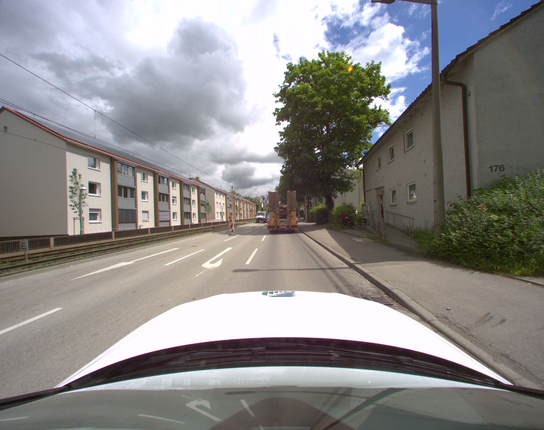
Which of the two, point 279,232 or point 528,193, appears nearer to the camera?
point 528,193

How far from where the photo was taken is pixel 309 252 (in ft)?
27.3

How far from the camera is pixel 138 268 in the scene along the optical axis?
20.4ft

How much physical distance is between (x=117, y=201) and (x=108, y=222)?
2422mm

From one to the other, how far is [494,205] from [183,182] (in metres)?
38.7

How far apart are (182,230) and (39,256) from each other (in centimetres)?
1562

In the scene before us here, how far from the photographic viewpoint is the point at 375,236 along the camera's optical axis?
34.8ft

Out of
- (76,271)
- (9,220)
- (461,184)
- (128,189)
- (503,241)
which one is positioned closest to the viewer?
(503,241)

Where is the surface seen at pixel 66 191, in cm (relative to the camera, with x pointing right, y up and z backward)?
(-1832, 192, -1780)

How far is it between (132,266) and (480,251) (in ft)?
31.5

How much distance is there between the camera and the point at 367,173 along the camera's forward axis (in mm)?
18299

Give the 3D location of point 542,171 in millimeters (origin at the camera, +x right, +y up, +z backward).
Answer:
(7996, 1268, -6102)

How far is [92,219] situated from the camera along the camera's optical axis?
2033 cm

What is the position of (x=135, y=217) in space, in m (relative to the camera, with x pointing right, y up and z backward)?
(-17.10, -0.44, -24.86)

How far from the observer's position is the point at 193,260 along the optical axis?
282 inches

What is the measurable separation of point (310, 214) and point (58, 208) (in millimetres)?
30106

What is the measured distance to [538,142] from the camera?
615 cm

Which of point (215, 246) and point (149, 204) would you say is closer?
point (215, 246)

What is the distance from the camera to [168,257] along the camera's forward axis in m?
7.96

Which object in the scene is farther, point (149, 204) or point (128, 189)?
point (149, 204)

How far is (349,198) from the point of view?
43316 millimetres

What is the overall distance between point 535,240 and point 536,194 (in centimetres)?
142

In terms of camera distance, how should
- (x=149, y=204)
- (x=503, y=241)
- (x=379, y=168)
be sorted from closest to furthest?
1. (x=503, y=241)
2. (x=379, y=168)
3. (x=149, y=204)
